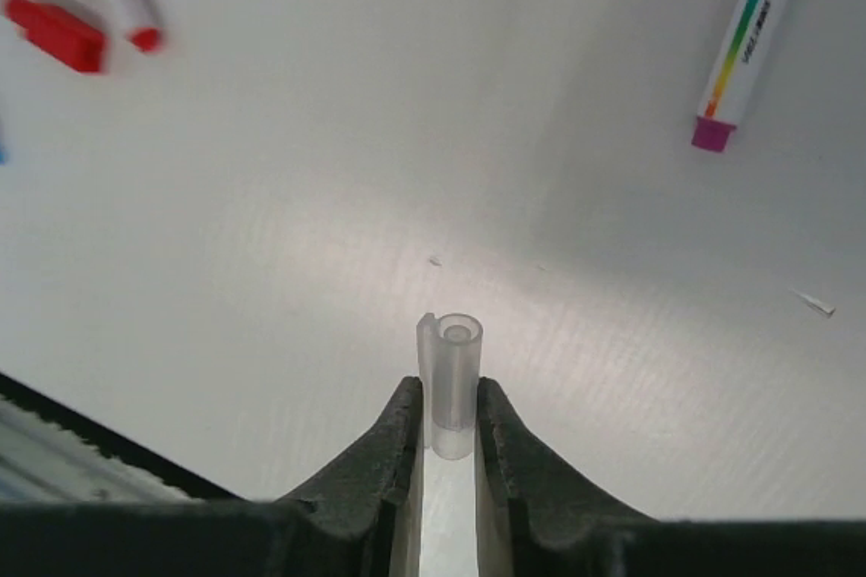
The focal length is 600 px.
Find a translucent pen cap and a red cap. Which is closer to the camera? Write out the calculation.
Translucent pen cap: at (448, 340), depth ≈ 13.3 cm
Red cap: at (53, 29), depth ≈ 19.4 cm
Depths: 13.3 < 19.4
Closer: translucent pen cap
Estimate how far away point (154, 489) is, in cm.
27.8
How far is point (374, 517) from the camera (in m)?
0.067
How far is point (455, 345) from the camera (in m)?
0.133
